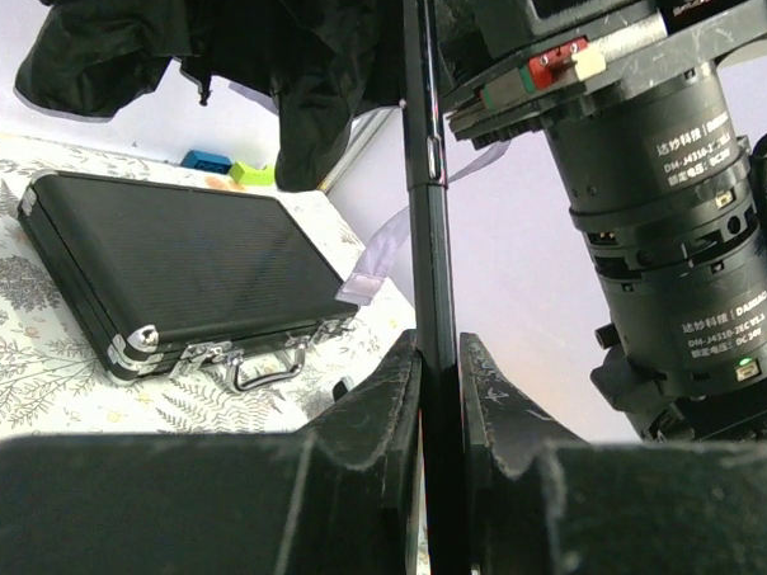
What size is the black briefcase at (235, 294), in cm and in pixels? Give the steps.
Physical span ≈ 30.5 cm
Opposite edges: (49, 272), (357, 309)
Span in pixels = √((357 - 49)² + (309 - 272)²) = 310 px
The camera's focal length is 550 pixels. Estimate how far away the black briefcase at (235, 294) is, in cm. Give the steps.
Depth = focal length · physical span / span in pixels = 550 · 30.5 / 310 = 54.1 cm
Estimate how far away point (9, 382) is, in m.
0.391
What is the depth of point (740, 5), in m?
0.143
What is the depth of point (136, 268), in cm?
46.6
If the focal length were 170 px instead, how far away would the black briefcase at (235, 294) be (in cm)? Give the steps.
Depth = focal length · physical span / span in pixels = 170 · 30.5 / 310 = 16.7 cm
